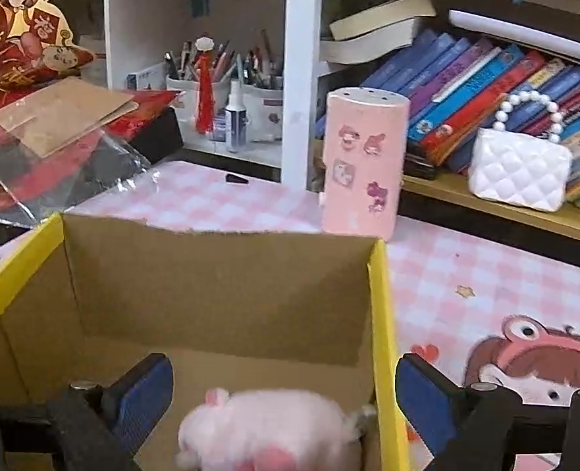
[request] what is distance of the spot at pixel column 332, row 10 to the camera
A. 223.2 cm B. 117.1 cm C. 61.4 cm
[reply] C. 61.4 cm
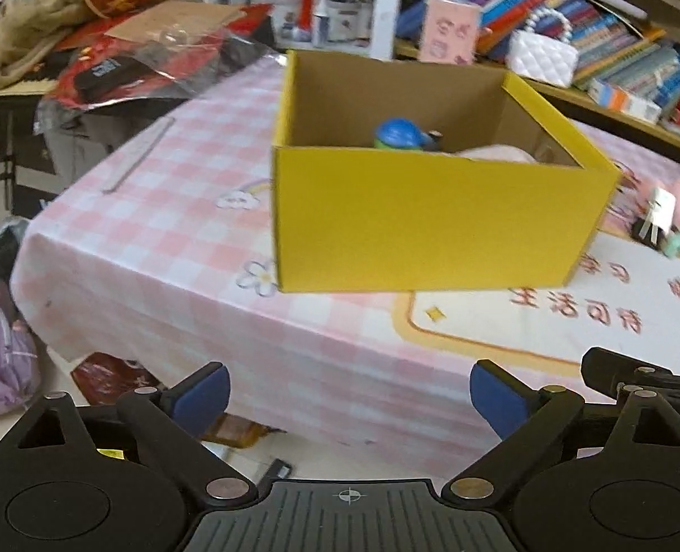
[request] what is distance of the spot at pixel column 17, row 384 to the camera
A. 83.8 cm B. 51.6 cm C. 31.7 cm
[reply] A. 83.8 cm
